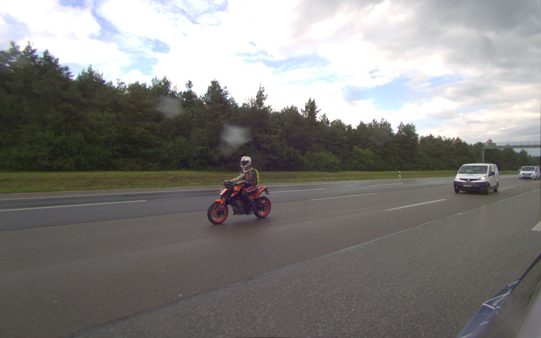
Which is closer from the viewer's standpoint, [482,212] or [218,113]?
[482,212]

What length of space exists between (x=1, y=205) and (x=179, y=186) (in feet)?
35.6

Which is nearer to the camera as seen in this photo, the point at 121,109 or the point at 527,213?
the point at 527,213

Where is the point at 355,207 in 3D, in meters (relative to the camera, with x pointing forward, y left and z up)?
(10.10, -3.21, -1.46)

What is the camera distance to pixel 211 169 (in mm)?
30457

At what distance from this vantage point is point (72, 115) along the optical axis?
2505 centimetres

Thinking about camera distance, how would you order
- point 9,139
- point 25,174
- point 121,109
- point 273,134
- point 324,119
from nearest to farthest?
point 25,174, point 9,139, point 121,109, point 273,134, point 324,119

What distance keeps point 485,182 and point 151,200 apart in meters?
18.0

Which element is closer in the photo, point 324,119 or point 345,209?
point 345,209

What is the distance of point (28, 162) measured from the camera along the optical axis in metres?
21.6

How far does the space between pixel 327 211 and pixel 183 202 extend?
5.70 m

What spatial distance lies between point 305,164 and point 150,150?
72.7 feet

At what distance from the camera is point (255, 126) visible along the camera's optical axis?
40.8 meters

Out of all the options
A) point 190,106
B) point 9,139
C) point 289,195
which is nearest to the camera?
point 289,195

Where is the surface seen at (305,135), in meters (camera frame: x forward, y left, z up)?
(44.66, -6.08, 4.68)

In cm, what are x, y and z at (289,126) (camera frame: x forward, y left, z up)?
(4883, -393, 655)

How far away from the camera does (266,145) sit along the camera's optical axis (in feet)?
115

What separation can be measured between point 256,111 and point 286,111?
25786 mm

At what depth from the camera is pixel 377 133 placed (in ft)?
205

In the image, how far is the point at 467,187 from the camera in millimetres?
16775

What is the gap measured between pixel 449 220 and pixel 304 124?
41.9 meters

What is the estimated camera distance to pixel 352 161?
5916 centimetres

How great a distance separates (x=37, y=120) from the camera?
78.6ft
